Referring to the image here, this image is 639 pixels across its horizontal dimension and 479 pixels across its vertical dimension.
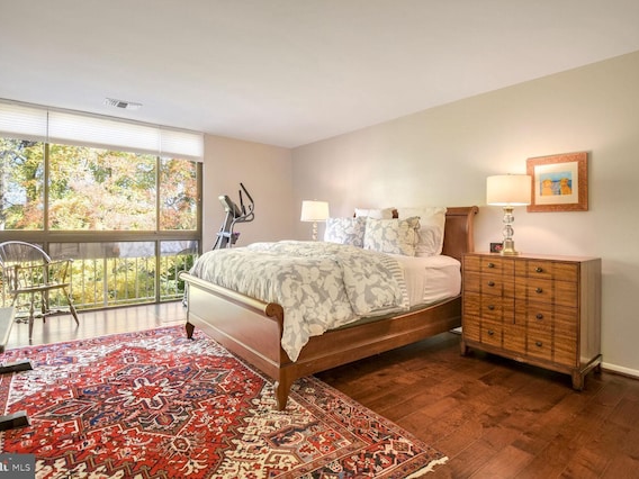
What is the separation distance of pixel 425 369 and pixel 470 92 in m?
2.65

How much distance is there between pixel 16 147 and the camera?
4071 mm

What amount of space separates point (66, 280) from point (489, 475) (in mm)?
4773

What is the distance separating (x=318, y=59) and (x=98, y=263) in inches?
151

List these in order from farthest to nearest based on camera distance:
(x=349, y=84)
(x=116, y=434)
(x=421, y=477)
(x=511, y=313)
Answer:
1. (x=349, y=84)
2. (x=511, y=313)
3. (x=116, y=434)
4. (x=421, y=477)

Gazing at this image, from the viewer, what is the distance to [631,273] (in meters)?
2.67

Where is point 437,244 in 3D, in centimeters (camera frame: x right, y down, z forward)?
(119, 5, 361)

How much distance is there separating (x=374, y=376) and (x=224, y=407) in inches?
43.7

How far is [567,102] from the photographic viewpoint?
297 cm

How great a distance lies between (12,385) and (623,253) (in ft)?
14.7

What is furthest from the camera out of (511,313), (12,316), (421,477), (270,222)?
(270,222)

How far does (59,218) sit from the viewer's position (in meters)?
4.31

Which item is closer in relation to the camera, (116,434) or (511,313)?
(116,434)

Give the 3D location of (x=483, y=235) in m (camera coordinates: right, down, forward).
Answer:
(1.64, -0.04, 3.57)

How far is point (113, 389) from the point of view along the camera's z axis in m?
2.35

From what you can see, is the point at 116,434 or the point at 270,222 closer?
the point at 116,434

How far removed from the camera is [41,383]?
2413 millimetres

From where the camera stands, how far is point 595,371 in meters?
2.77

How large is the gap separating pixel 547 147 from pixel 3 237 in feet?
18.6

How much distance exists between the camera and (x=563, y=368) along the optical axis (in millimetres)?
2488

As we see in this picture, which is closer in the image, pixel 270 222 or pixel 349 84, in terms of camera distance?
pixel 349 84

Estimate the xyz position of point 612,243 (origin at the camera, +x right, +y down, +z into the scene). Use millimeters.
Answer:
(2267, 31, 2755)

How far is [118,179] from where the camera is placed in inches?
184
